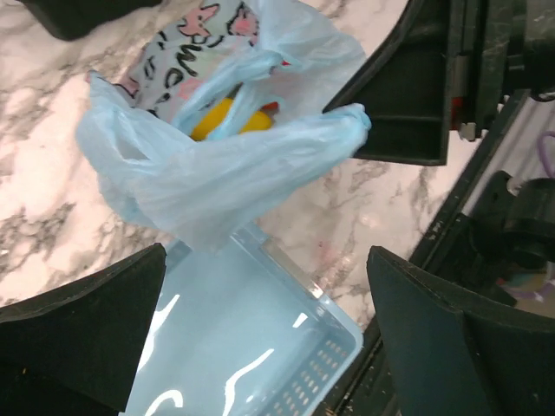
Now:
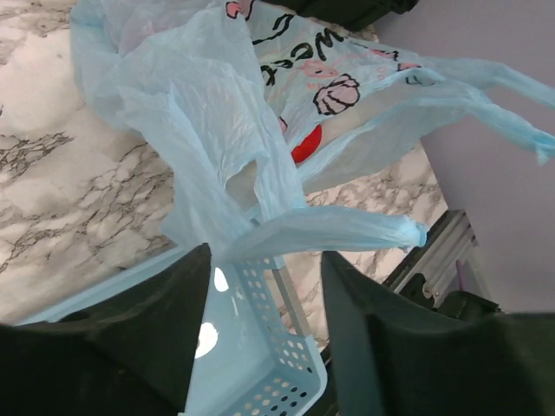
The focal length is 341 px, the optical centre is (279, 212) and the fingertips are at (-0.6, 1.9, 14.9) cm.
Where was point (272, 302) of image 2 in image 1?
[285, 273]
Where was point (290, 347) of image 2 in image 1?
[323, 312]
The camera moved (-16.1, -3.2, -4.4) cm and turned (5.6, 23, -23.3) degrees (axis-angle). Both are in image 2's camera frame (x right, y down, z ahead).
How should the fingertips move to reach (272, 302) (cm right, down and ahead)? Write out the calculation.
In image 1: (285, 273)
Lens distortion: small
Corrected for the turn = (285, 273) rotated by (-5.6, -23, 23.3) degrees = (107, 282)
Parallax in x = 107 − 272 = -165 px
Pixels from centre = 107 − 279 = -172 px
Depth = (focal length × move right − pixels from centre × move ahead) ÷ parallax = (341 × (-16.1) − (-172) × (-4.4)) ÷ (-165) = (-5490.1 − 756.8) ÷ (-165) = -6246.9 ÷ (-165) = 37.9 cm
Right of the camera = (x − centre x) × depth ÷ focal length = (272 − 279) × 37.9 ÷ 341 = -0.8 cm
Down from the camera = (y − centre y) × depth ÷ focal length = (302 − 212) × 37.9 ÷ 341 = 10.0 cm
Offset = (right, down, depth) − fingertips = (-0.8, 10.0, 37.9) − (-0.6, 1.9, 14.9) = (-0.2, 8.1, 23.0) cm
Is that point where the fingertips would close? no
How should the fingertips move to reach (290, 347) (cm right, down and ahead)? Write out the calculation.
In image 1: (323, 312)
Lens distortion: small
Corrected for the turn = (323, 312) rotated by (-5.6, -23, 23.3) degrees = (131, 336)
Parallax in x = 131 − 290 = -159 px
Pixels from centre = 131 − 279 = -148 px
Depth = (focal length × move right − pixels from centre × move ahead) ÷ parallax = (341 × (-16.1) − (-148) × (-4.4)) ÷ (-159) = (-5490.1 − 651.2) ÷ (-159) = -6141.3 ÷ (-159) = 38.6 cm
Right of the camera ≈ 1.3 cm
Down from the camera ≈ 15.5 cm
Offset = (right, down, depth) − fingertips = (1.3, 15.5, 38.6) − (-0.6, 1.9, 14.9) = (1.9, 13.6, 23.7) cm
Is that point where the fingertips would close? no
